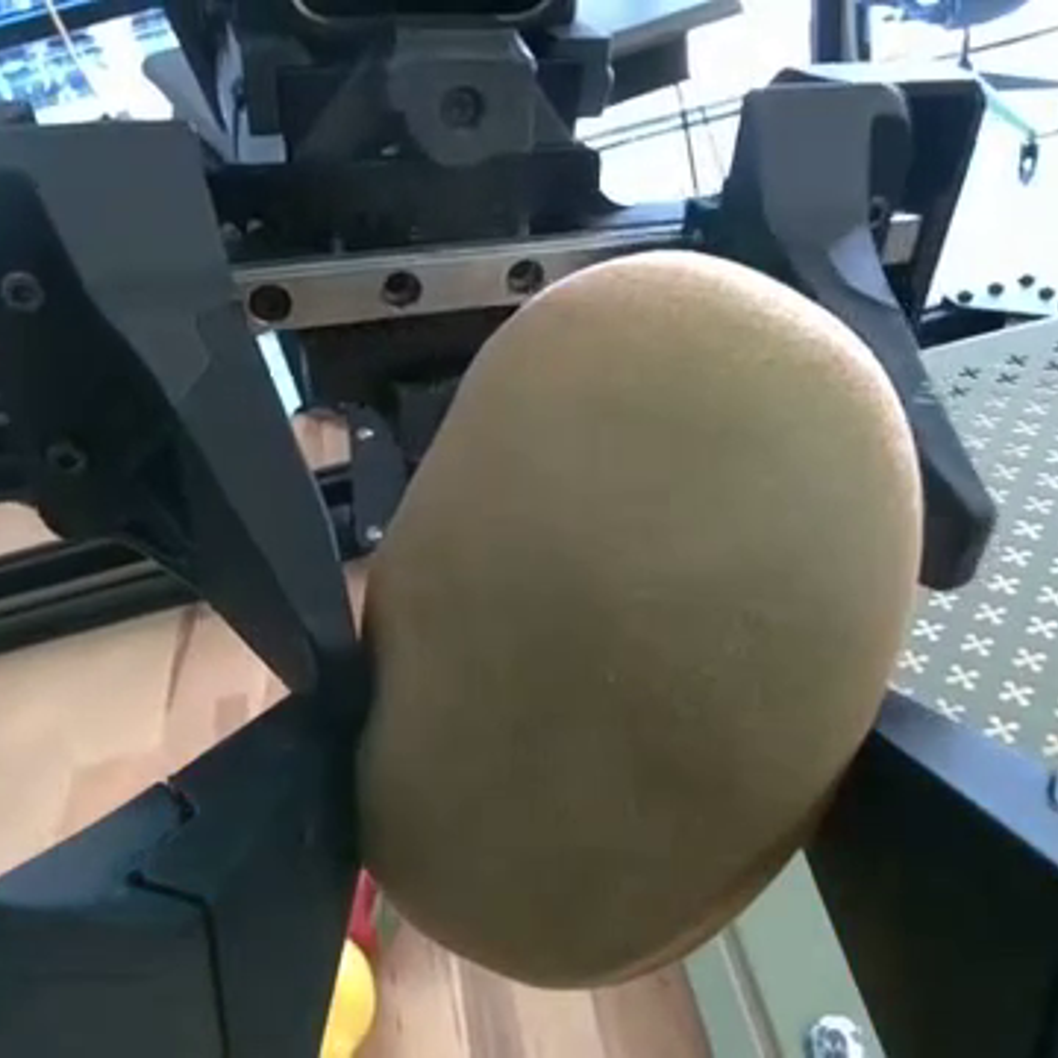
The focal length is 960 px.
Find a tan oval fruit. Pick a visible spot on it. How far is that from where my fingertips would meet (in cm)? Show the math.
Where the fingertips would meet: at (593, 691), depth ≈ 10.9 cm
Tan oval fruit: at (648, 562), depth ≈ 7.5 cm
Ahead = object depth - fingertip depth = 7.5 - 10.9 = -3.4 cm
Right of the fingertips ≈ 0.1 cm
Down from the fingertips ≈ -1.6 cm
Distance = √(ahead² + right² + down²) = √((-3.4)² + 0.1² + (-1.6)²) = 3.8 cm
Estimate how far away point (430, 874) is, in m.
0.082
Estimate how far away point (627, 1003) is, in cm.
32.4
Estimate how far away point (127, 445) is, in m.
0.133
